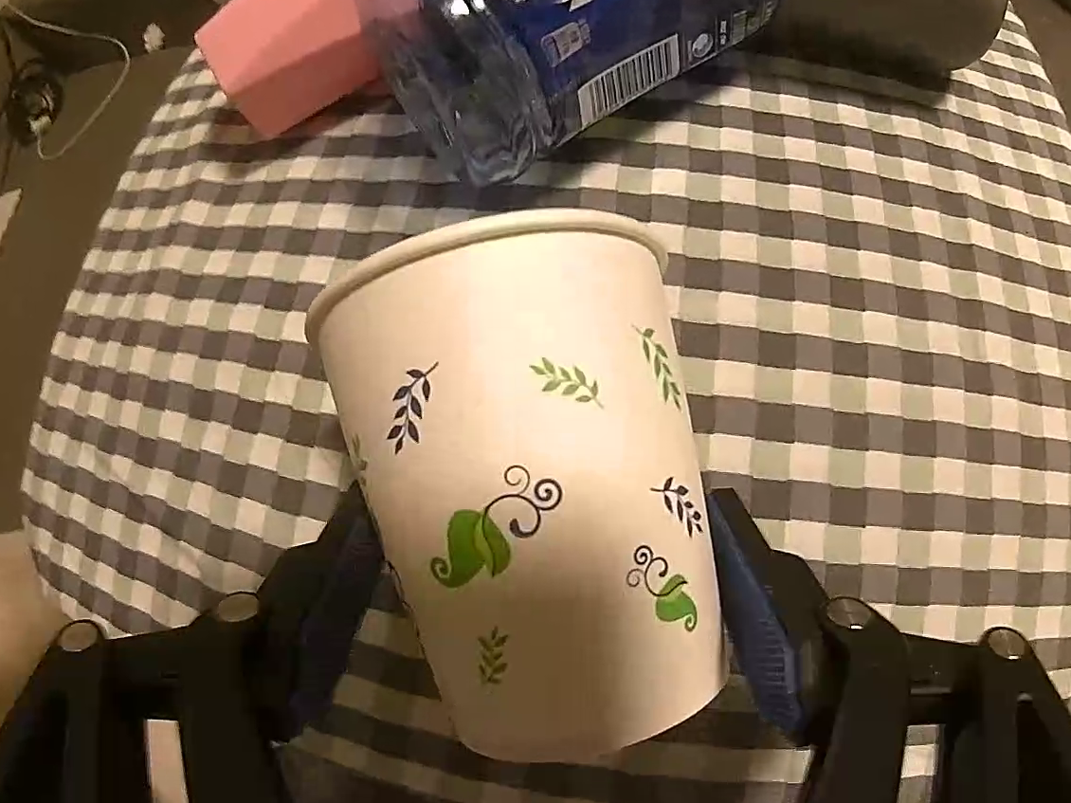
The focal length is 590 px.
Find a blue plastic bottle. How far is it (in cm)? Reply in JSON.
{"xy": [526, 24], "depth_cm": 11.3}
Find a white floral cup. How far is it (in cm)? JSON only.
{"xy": [499, 361], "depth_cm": 8.1}
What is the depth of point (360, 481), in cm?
9.3
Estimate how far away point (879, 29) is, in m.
0.146
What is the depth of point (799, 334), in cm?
14.0
